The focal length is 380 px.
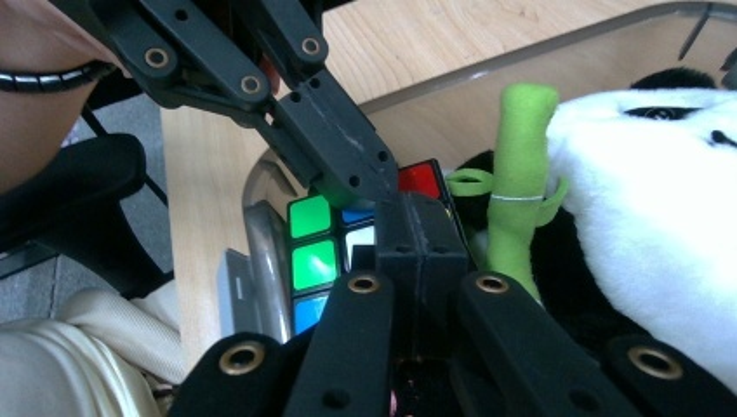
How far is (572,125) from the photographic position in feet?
0.51

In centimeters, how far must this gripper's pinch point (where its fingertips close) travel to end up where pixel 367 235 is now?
1.8

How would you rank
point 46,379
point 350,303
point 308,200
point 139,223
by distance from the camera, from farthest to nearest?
point 139,223 > point 46,379 > point 308,200 > point 350,303

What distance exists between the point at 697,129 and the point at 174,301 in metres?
0.40

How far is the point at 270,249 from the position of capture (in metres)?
0.15

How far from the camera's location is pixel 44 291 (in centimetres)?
120.3

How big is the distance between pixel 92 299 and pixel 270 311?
297 mm

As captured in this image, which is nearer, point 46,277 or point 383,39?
point 383,39

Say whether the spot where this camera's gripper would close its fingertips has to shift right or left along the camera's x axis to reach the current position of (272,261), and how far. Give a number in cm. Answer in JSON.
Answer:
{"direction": "left", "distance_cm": 4.5}

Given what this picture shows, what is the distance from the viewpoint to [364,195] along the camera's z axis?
12.0 cm

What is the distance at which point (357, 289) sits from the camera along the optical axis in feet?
0.23

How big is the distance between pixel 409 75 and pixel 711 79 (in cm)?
24.2

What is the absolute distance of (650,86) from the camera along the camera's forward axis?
0.19 meters

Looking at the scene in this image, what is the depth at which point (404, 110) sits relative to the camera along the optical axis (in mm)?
179

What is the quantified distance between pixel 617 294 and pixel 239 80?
149mm

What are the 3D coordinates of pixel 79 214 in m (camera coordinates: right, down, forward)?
(-0.304, 0.007, 0.394)

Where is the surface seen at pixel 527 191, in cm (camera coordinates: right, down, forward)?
(5.3, -0.5, 12.6)

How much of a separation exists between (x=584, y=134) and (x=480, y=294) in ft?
0.37

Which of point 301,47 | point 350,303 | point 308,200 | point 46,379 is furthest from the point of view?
point 46,379

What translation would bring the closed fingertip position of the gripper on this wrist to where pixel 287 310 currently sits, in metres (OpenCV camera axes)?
(-0.034, 0.026, 0.008)

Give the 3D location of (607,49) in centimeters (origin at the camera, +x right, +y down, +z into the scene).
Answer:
(11.7, -7.7, 18.3)

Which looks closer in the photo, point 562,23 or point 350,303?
point 350,303

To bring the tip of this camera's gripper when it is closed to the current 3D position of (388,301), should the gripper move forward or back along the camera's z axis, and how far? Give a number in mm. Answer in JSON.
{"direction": "back", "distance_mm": 45}

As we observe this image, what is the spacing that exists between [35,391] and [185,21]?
29.3 centimetres

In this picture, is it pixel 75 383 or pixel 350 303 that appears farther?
pixel 75 383

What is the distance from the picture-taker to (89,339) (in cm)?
30.4

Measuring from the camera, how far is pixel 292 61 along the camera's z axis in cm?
12.2
